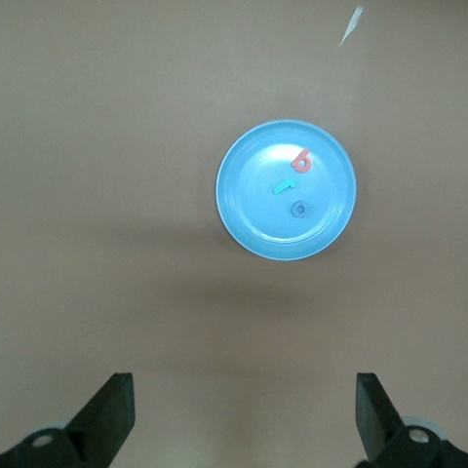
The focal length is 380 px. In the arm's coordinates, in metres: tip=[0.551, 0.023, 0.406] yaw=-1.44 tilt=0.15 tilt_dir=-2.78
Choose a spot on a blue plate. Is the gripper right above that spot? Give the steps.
Blue plate: pixel (285, 190)
Where the gripper would land: (253, 217)
Error right in the picture ≈ 0.047 m
Error up in the picture ≈ 0.037 m
Picture right, in the arm's axes = (cos(yaw), sin(yaw)) = (cos(-1.44), sin(-1.44)) = (0.130, -0.991)
Picture up, in the arm's axes = (-sin(yaw), cos(yaw)) = (0.991, 0.130)
Move = error right × picture right + error up × picture up = 0.047 × (0.130, -0.991) + 0.037 × (0.991, 0.130) = (0.043, -0.042) m
New position = tip + move = (0.551, 0.023) + (0.043, -0.042) = (0.594, -0.019) m
Length of the move = √(0.043² + (-0.042)²) = 0.060 m
Lined up (within 0.02 m)? 0.060 ≥ 0.02, so no
